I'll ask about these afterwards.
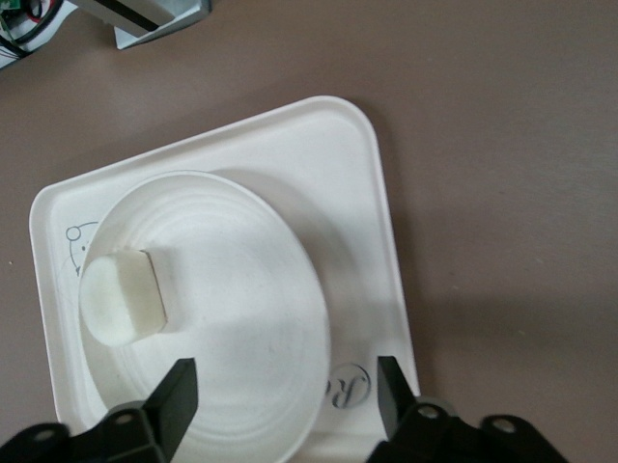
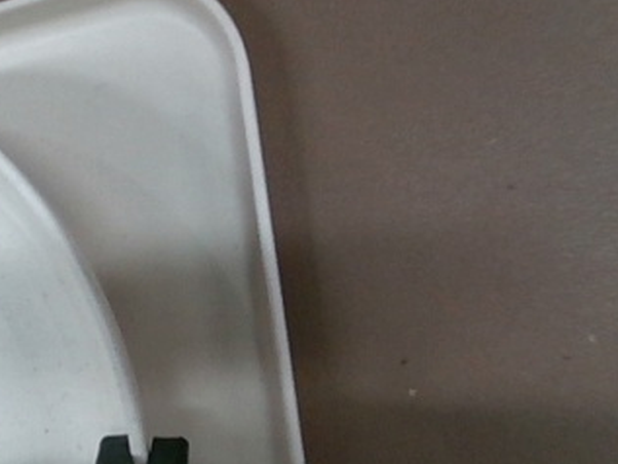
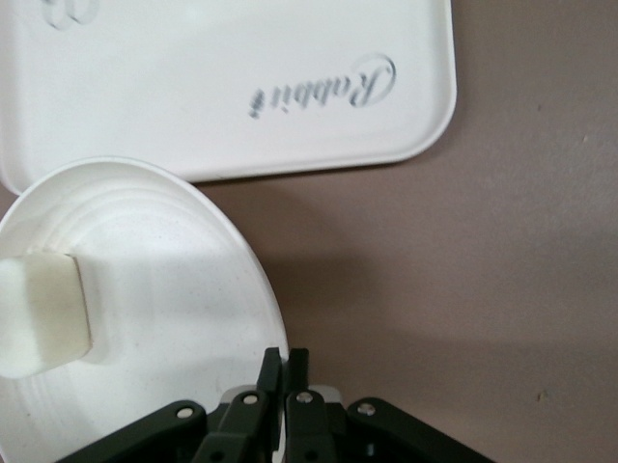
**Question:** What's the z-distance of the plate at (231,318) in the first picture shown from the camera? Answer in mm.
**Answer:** about 252 millimeters

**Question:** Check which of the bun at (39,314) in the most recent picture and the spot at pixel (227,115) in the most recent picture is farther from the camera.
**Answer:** the spot at pixel (227,115) in the most recent picture

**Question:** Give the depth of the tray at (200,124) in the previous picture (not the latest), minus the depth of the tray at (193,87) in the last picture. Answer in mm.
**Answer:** -36 millimeters

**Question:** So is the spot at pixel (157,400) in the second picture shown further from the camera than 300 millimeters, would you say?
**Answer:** no

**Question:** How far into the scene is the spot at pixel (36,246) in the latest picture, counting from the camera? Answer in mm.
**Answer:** about 201 millimeters

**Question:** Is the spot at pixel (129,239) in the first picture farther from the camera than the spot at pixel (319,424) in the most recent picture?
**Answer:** yes

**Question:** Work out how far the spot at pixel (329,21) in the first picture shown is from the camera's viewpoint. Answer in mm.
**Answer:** about 222 millimeters

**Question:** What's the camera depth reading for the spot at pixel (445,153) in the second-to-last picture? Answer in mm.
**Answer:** about 190 millimeters

